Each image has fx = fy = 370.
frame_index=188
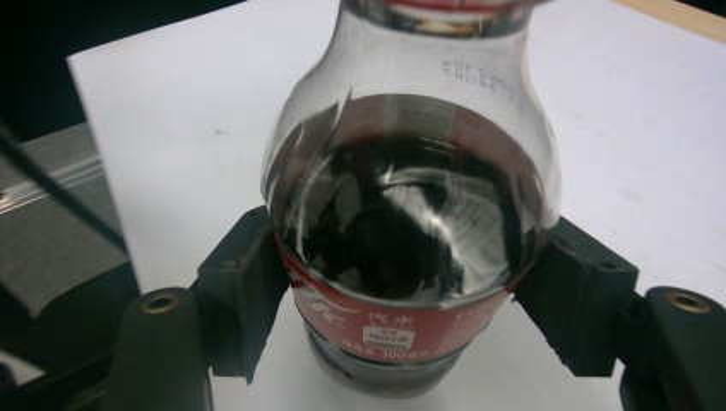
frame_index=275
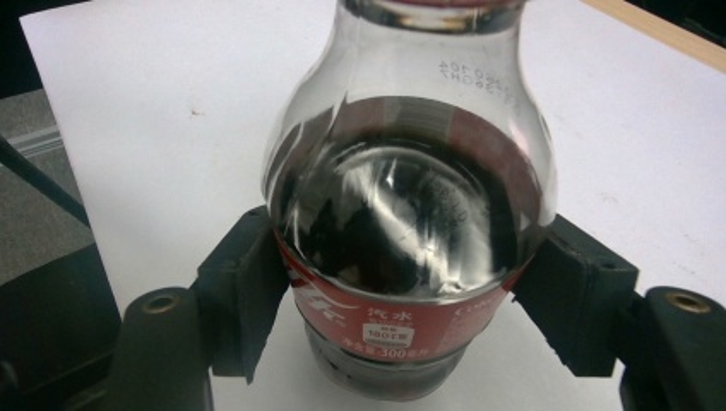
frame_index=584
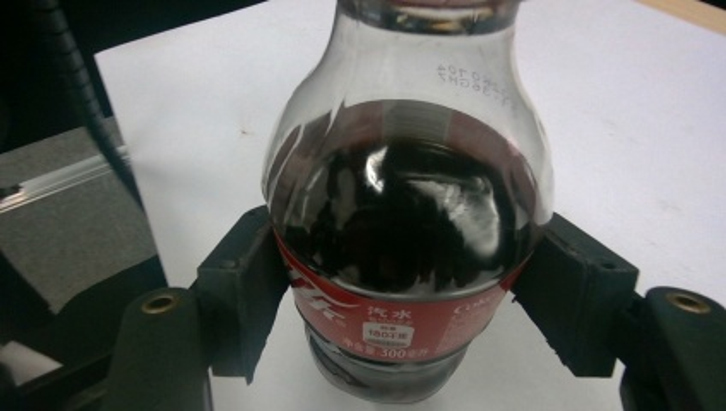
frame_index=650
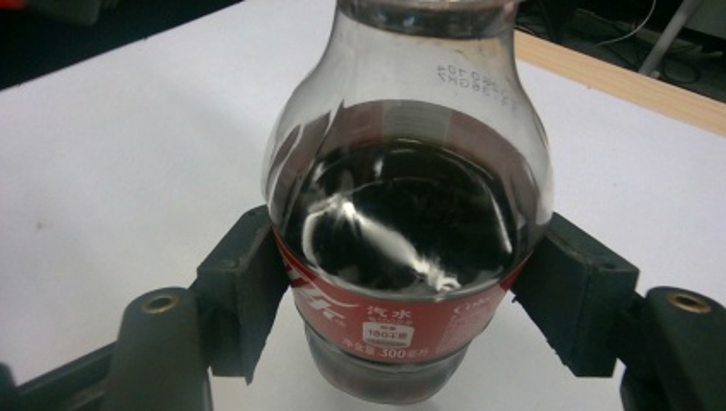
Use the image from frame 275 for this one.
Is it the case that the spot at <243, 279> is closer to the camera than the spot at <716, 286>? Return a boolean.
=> True
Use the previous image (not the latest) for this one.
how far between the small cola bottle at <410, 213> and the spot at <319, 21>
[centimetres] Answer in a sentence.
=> The distance is about 38.7 cm.
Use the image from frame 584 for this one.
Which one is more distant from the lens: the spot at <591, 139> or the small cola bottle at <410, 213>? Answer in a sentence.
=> The spot at <591, 139> is further.
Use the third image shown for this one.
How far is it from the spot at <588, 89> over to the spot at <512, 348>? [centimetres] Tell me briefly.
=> About 22.4 cm apart.
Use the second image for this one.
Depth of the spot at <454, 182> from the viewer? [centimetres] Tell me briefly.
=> Somewhere near 6.8 cm.
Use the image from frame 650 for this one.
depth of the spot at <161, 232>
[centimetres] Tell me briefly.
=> Maybe 24.9 cm.
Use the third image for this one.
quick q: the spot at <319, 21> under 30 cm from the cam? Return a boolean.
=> False
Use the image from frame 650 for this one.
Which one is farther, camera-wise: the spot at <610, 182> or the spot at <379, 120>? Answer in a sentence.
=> My answer is the spot at <610, 182>.
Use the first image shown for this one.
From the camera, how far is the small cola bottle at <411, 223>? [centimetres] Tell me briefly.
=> Close to 6.6 cm.
